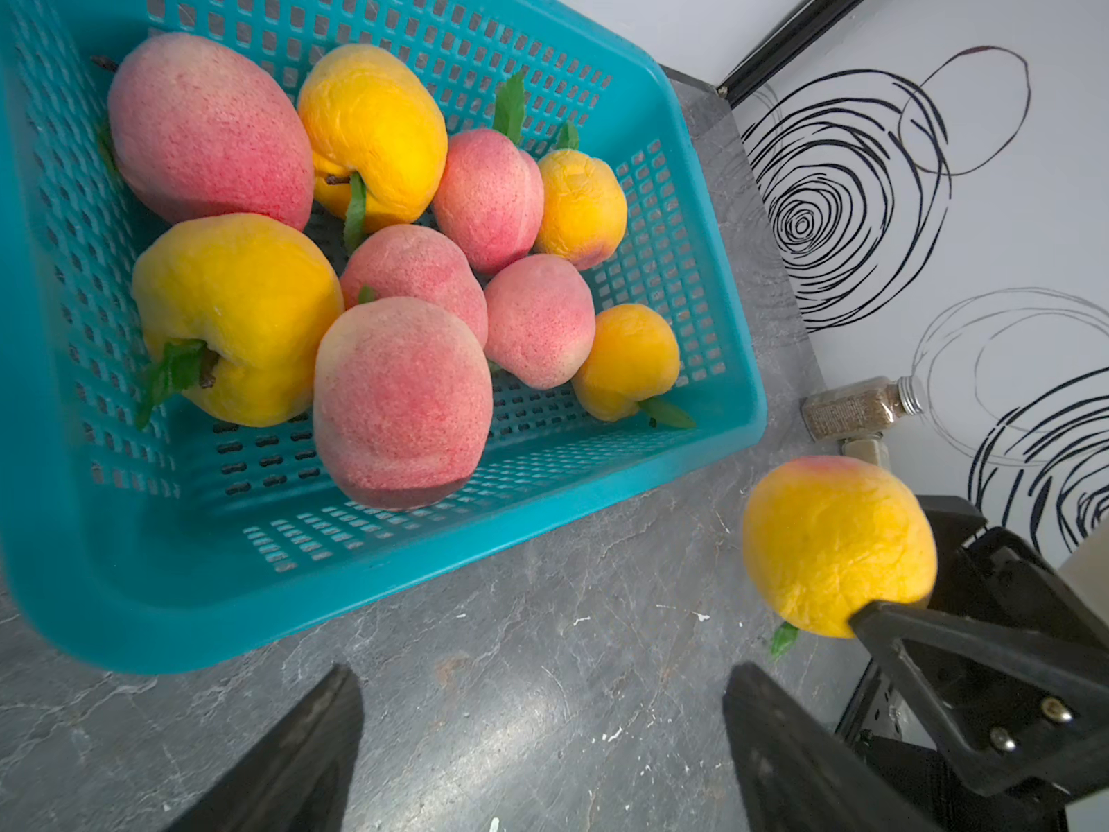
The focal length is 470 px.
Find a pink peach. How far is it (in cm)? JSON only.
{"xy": [409, 261], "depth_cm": 22.1}
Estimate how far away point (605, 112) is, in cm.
34.1
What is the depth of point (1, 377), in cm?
10.4
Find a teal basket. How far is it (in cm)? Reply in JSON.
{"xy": [118, 541], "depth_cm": 12.2}
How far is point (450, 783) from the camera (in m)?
0.244
